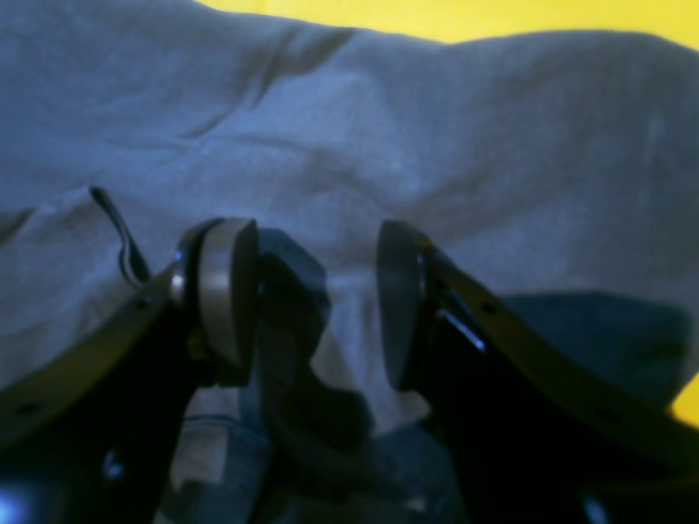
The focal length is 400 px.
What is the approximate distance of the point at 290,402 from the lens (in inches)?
4.72

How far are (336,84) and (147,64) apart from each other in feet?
0.24

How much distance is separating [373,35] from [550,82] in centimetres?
5.6

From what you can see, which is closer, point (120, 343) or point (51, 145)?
point (120, 343)

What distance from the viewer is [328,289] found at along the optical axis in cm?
12.2

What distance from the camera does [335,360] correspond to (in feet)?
0.39

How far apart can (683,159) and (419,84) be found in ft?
0.22

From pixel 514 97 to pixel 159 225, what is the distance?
0.382 ft

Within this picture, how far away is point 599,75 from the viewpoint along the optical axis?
0.11m

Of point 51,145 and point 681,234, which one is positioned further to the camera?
point 51,145

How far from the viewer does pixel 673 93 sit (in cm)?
10.5

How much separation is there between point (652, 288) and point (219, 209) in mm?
122

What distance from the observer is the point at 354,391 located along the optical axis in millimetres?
118

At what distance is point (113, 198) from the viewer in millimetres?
138

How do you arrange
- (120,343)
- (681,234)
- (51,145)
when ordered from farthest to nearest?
1. (51,145)
2. (681,234)
3. (120,343)

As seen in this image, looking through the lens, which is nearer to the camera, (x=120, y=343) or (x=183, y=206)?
(x=120, y=343)

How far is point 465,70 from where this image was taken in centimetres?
11.4

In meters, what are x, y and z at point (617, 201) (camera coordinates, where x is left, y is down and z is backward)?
(-0.067, -0.015, -0.107)

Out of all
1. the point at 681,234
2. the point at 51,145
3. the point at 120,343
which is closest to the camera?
the point at 120,343

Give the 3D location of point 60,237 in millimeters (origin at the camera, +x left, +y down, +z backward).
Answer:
(109, -9, -140)

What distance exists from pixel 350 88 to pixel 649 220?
0.09 m

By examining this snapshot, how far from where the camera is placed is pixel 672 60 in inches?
4.20

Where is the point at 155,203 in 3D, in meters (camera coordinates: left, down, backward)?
(0.068, -0.020, -0.134)
